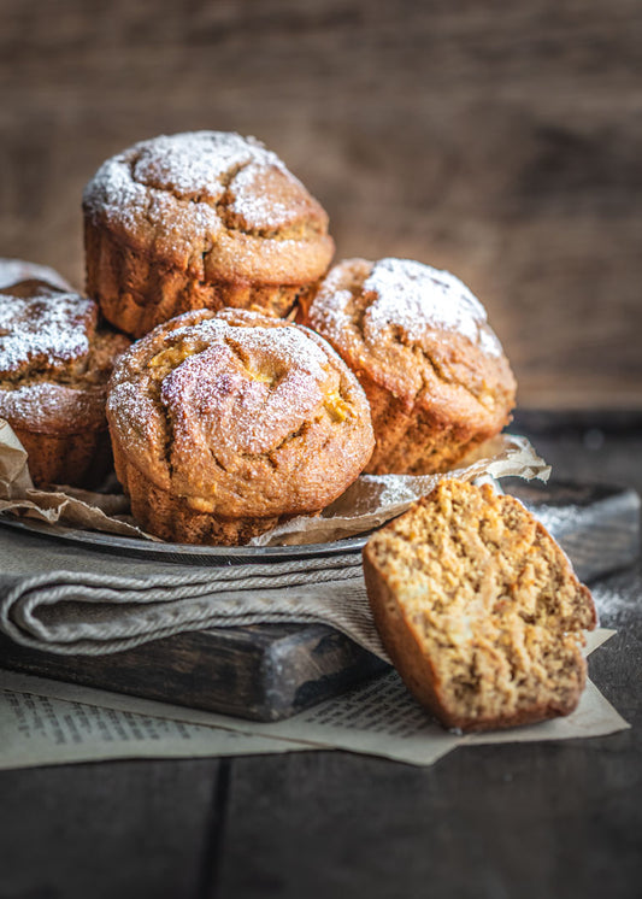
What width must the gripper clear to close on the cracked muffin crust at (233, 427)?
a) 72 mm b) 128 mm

a

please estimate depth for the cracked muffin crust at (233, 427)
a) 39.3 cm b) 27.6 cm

a

